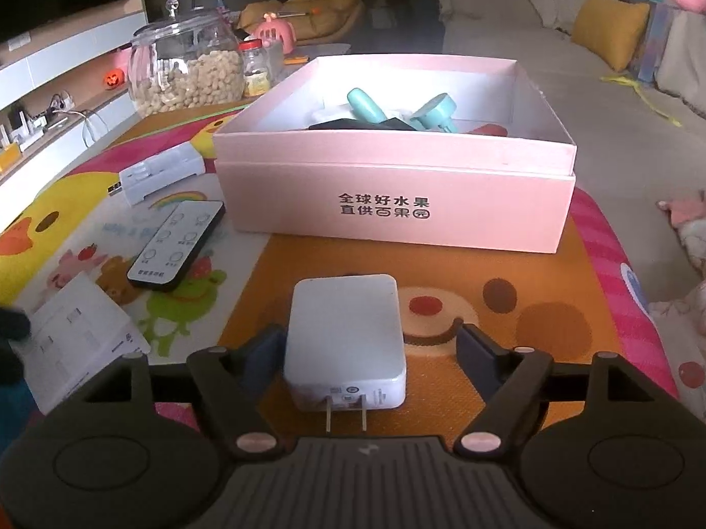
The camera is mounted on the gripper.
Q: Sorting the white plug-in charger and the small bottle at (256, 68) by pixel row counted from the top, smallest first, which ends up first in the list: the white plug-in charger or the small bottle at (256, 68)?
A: The small bottle
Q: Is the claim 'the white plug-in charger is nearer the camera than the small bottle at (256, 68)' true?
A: Yes
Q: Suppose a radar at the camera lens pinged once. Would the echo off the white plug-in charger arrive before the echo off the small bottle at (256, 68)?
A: Yes
